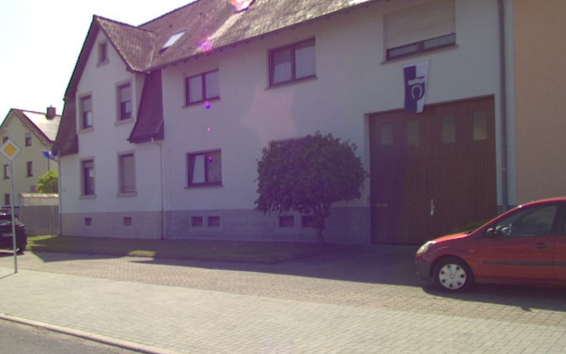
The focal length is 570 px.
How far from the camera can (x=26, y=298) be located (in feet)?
32.6

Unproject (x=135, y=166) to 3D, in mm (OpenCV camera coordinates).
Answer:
(-6245, -470, 23593)

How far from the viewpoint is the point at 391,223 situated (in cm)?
1638

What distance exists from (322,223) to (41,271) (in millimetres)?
7757

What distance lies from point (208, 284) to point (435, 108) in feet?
25.2

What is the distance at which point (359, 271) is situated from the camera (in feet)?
42.6

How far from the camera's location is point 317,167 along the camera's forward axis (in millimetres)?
14444

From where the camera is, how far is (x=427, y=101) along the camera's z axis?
611 inches

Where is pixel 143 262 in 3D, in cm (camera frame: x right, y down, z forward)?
(-406, 242, 1613)

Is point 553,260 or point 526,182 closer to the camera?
point 553,260

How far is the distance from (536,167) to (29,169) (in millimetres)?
47484

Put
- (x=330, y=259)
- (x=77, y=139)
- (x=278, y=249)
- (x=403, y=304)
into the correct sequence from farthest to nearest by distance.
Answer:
(x=77, y=139)
(x=278, y=249)
(x=330, y=259)
(x=403, y=304)

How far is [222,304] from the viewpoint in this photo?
9050mm

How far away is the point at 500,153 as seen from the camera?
14.3 metres

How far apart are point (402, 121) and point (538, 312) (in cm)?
883

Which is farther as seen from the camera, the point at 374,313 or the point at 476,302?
the point at 476,302

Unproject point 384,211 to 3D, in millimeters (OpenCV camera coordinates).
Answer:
(2796, 950, 16537)

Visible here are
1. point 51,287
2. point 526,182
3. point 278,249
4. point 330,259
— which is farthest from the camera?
point 278,249

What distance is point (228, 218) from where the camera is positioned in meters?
20.0

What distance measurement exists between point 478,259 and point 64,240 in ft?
75.5

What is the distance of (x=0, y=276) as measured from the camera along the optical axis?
532 inches

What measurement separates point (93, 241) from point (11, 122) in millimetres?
32963

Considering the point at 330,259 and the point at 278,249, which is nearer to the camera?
the point at 330,259
